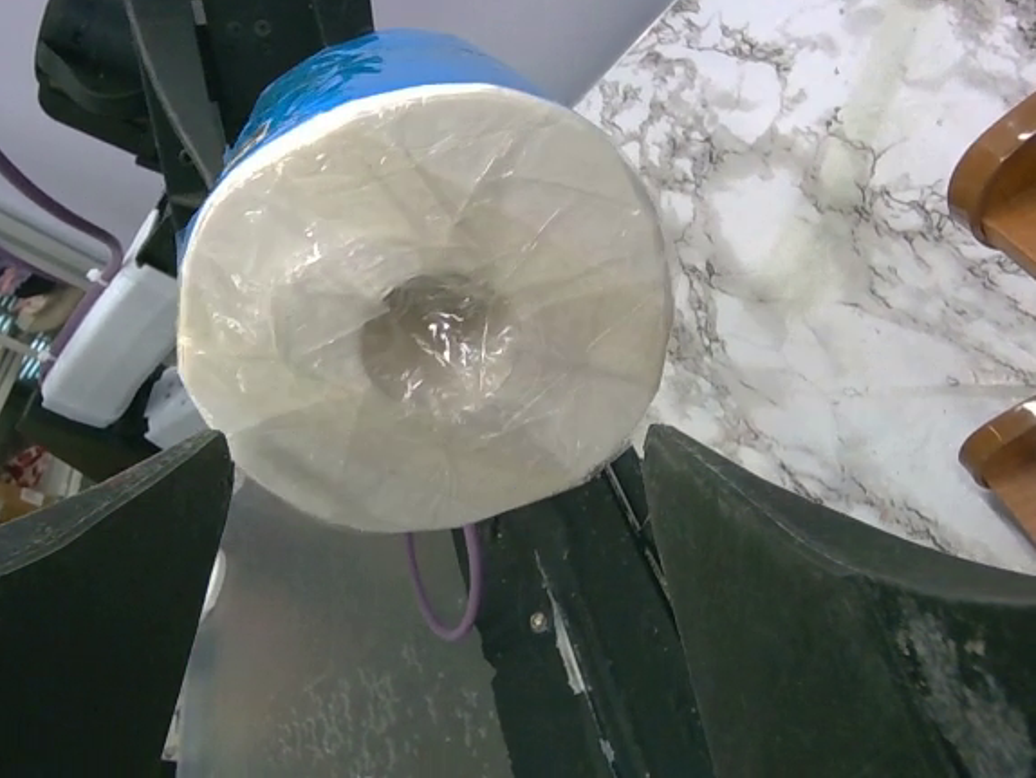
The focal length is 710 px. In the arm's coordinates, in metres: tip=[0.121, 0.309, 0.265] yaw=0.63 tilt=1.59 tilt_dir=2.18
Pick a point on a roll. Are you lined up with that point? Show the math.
Roll: at (425, 316)
Going straight down, the gripper lands at: (884, 690)
Gap right in the image ≈ 0.012 m, ignoring height (the point only appears left of the landing spot because of the viewpoint)
Gap up in the image ≈ 0.018 m
Image right, in the arm's axes = (cos(yaw), sin(yaw)) = (cos(0.63), sin(0.63)) = (0.808, 0.589)
Image up, in the arm's axes = (-sin(yaw), cos(yaw)) = (-0.589, 0.808)
Move = gap right × image right + gap up × image up = 0.012 × (0.808, 0.589) + 0.018 × (-0.589, 0.808) = (-0.001, 0.022) m
New position = tip + move = (0.121, 0.309) + (-0.001, 0.022) = (0.120, 0.331) m
Length of the move = √((-0.001)² + 0.022²) = 0.022 m
Lined up (within 0.02 m)? 0.022 ≥ 0.02, so no
